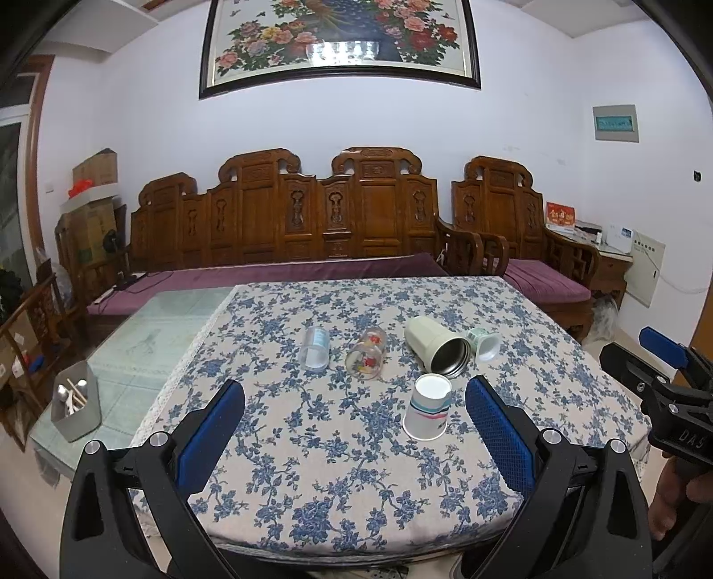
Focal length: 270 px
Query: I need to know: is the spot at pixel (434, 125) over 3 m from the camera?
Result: Nope
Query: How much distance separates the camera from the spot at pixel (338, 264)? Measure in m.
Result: I'd say 1.443 m.
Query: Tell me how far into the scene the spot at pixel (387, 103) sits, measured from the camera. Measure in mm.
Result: About 1303 mm.
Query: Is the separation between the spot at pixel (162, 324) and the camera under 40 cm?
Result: Nope
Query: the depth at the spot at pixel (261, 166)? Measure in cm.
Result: Around 141.0 cm.
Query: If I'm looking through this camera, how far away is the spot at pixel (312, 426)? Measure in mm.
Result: Roughly 394 mm from the viewpoint.
